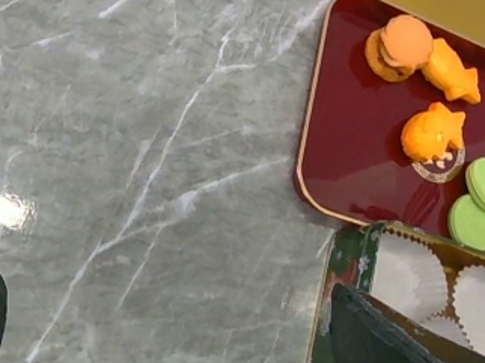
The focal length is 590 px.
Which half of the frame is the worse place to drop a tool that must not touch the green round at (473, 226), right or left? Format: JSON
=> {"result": "right"}
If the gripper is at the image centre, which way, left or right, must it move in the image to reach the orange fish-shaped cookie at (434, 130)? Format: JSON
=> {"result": "right"}
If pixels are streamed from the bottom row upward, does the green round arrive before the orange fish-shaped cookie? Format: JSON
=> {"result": "yes"}
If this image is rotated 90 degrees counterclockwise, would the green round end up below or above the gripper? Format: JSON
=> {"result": "above"}
